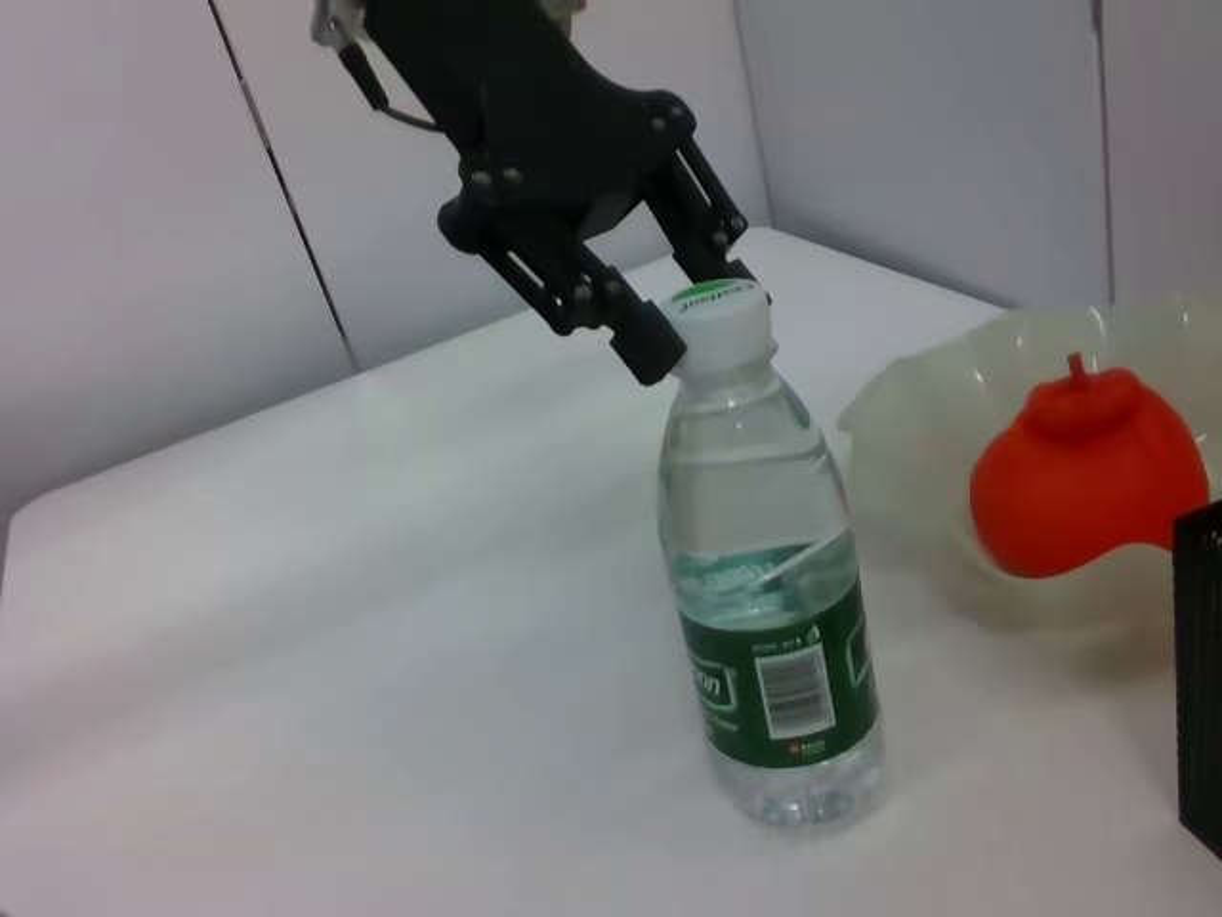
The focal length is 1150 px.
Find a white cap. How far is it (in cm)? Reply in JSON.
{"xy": [718, 316], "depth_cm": 33.3}
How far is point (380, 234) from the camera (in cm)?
86.2
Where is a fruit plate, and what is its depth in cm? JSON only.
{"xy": [923, 419], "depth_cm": 53.0}
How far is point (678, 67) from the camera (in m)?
0.893
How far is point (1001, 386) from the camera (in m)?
0.550
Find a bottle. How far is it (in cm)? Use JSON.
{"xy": [753, 507], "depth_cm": 34.5}
